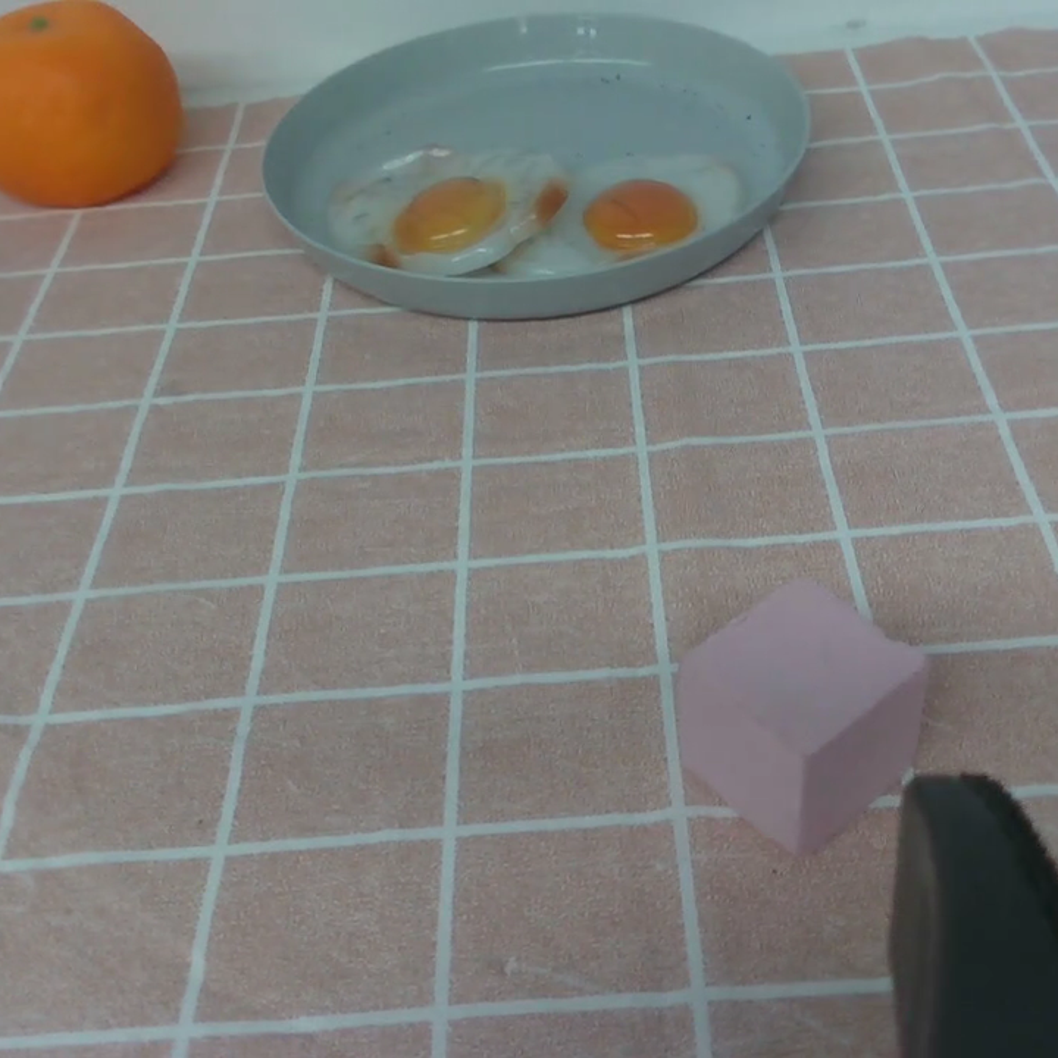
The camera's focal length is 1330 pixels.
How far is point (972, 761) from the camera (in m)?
0.274
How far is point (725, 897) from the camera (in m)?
0.256
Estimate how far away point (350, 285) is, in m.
0.423
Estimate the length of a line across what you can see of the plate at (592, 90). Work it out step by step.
True span ~ 17.9 cm
Edges: (263, 166), (797, 166)
Span in pixels = 797 - 263 = 534 px
